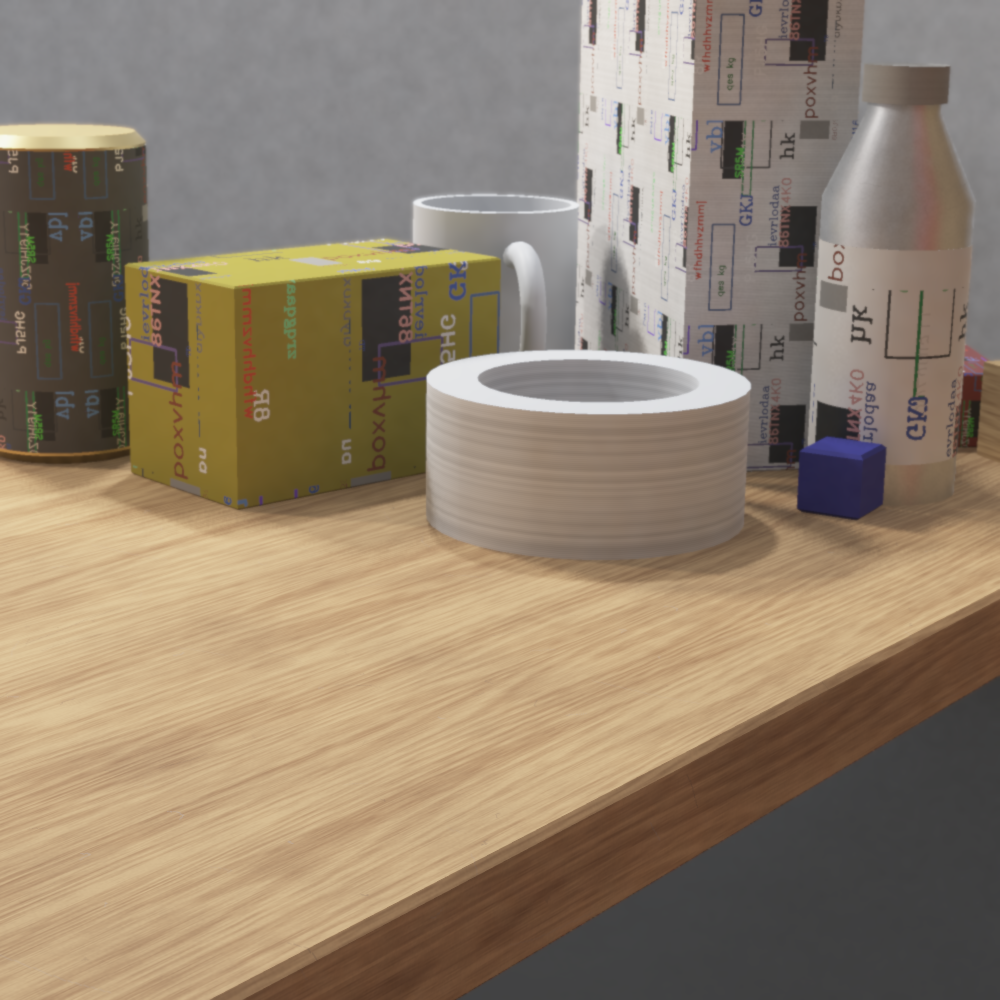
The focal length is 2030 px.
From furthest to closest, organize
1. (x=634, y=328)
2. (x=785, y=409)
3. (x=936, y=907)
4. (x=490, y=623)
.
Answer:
1. (x=936, y=907)
2. (x=634, y=328)
3. (x=785, y=409)
4. (x=490, y=623)

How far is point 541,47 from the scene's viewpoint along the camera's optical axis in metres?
4.353

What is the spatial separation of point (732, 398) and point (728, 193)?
0.108 metres

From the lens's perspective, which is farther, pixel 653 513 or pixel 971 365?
pixel 971 365

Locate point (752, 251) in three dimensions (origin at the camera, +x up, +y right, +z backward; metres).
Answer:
(0.092, 0.093, -0.748)

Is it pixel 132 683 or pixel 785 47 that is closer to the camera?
pixel 132 683

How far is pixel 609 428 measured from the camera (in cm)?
64.1

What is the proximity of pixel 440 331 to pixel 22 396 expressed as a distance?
0.518 ft

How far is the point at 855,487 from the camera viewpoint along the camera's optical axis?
70.0 cm

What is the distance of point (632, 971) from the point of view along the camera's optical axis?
1805 mm

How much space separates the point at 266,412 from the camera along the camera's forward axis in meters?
0.703

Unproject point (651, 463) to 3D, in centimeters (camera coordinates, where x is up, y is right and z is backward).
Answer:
(1.2, 4.8, -64.7)

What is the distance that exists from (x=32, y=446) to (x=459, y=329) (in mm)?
166

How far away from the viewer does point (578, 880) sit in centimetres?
46.0

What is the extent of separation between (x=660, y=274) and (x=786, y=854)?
4.488ft

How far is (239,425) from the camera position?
69.6 centimetres

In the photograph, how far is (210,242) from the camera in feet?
15.274
